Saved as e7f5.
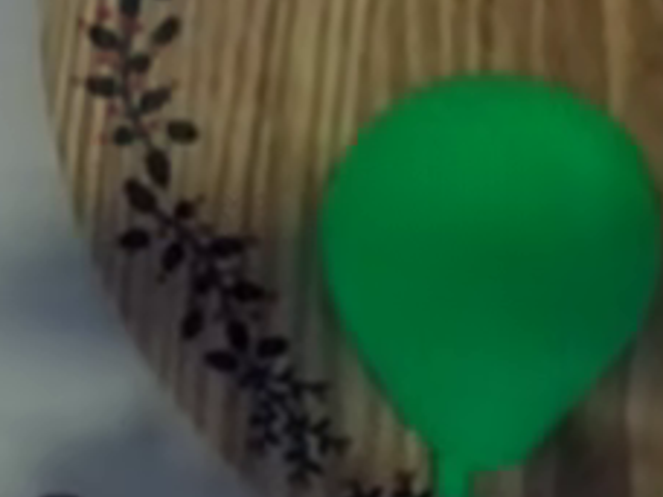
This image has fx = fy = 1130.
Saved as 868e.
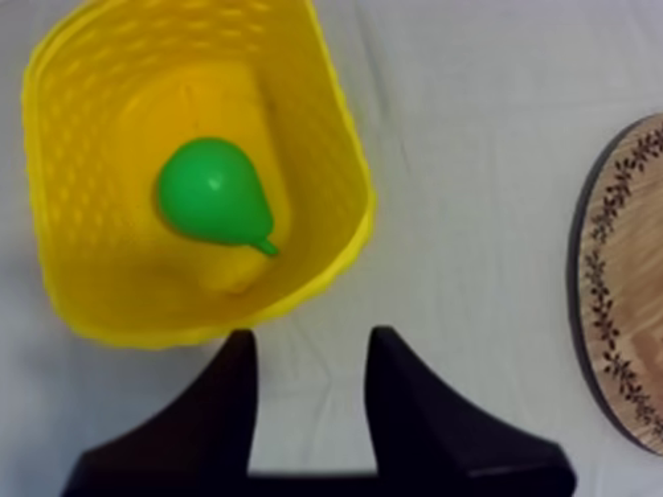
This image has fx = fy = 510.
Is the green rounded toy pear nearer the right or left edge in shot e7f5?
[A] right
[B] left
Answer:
[A] right
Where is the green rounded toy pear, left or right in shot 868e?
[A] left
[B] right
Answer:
[A] left
